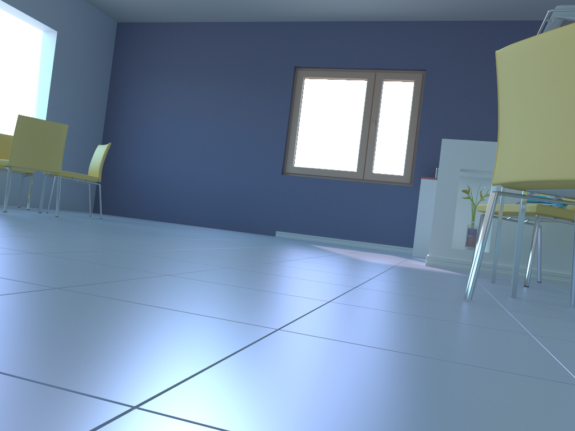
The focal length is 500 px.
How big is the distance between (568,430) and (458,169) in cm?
279

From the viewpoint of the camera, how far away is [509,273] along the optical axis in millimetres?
2948

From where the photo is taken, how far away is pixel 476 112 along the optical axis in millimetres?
5145

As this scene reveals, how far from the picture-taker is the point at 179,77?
20.2 ft

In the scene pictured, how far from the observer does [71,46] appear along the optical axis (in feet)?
18.9

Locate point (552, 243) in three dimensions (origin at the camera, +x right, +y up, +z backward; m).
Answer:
(1.54, -0.16, -2.90)

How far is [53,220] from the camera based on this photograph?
3.11 meters

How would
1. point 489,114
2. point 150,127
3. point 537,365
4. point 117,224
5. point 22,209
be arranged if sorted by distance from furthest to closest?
point 150,127 → point 489,114 → point 22,209 → point 117,224 → point 537,365

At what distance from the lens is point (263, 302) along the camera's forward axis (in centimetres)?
94

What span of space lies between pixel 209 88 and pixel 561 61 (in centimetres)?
524

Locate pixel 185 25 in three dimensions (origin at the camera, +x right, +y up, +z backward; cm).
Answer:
(-127, 236, -619)

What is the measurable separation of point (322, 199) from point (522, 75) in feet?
14.0

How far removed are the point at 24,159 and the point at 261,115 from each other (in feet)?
9.35

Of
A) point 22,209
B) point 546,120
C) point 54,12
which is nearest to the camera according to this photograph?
point 546,120

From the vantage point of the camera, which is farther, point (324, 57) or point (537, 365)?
point (324, 57)

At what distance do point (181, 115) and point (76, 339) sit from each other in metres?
5.86

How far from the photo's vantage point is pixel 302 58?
5.72 meters

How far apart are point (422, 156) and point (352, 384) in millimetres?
5035

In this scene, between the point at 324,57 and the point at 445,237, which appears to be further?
the point at 324,57

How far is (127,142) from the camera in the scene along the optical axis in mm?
6337

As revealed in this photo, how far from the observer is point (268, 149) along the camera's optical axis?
5.79 meters

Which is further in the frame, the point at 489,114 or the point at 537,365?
the point at 489,114

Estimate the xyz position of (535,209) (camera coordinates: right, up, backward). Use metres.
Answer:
(1.12, 0.03, -2.25)
